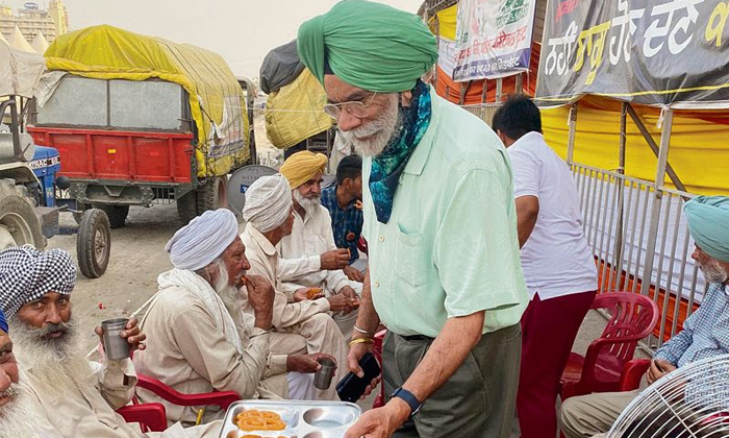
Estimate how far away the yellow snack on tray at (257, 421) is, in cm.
197.0
